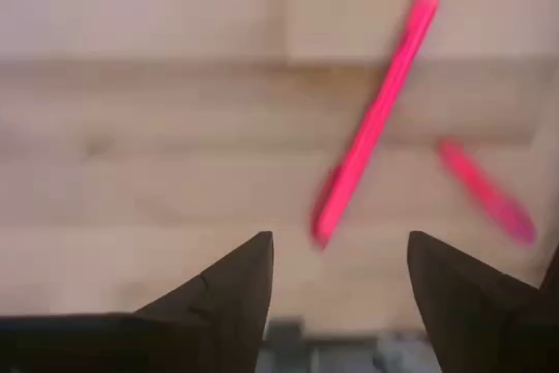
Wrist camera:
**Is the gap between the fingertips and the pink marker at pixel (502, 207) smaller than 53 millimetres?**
no

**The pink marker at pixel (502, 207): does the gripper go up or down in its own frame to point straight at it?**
down

